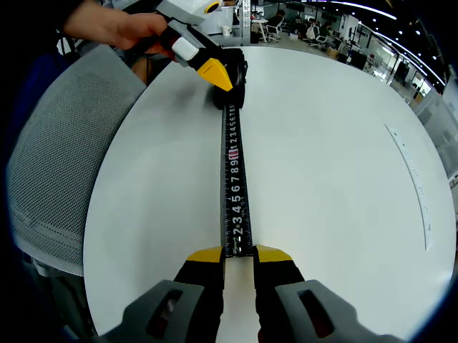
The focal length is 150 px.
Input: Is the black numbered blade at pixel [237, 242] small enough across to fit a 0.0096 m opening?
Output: No.
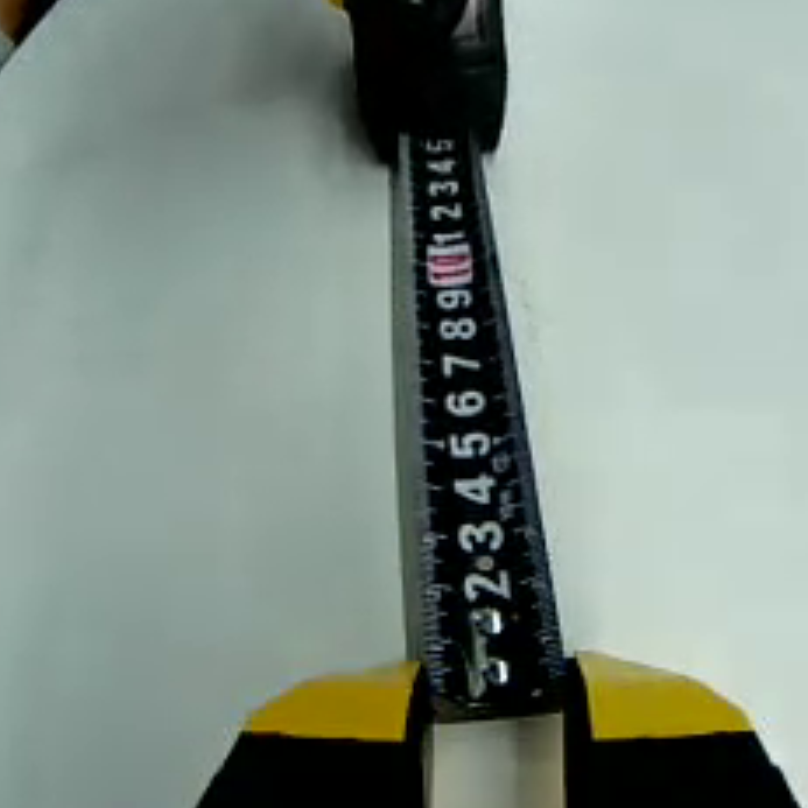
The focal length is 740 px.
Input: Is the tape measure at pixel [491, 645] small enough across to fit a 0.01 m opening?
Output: No.
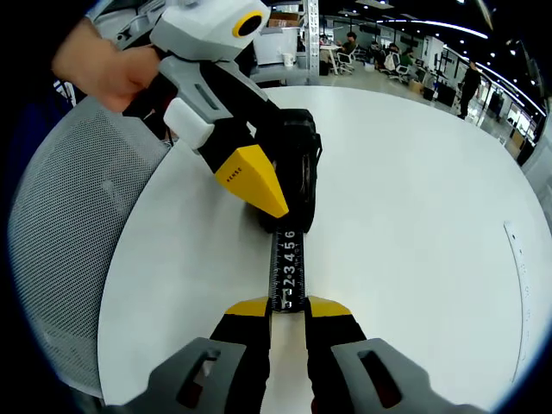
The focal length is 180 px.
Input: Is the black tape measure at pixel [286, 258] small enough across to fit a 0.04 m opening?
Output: Yes.
